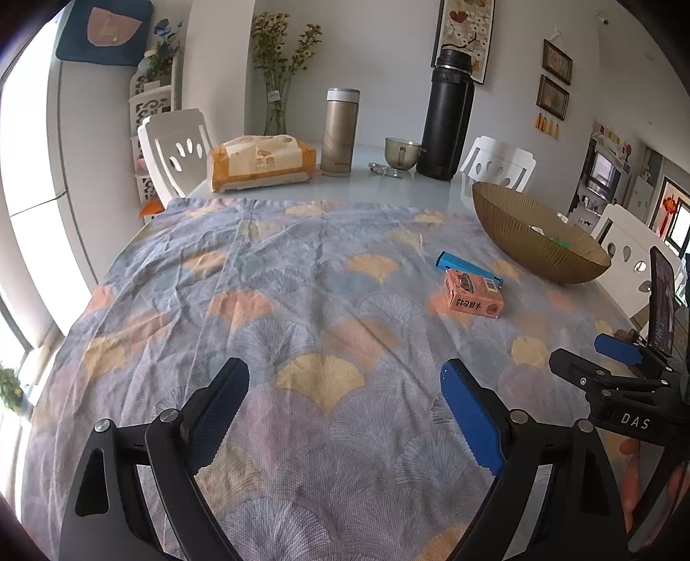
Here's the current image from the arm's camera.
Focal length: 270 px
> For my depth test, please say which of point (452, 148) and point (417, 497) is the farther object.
Point (452, 148).
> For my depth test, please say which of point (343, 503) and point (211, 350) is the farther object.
Point (211, 350).
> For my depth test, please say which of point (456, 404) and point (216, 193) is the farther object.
Point (216, 193).
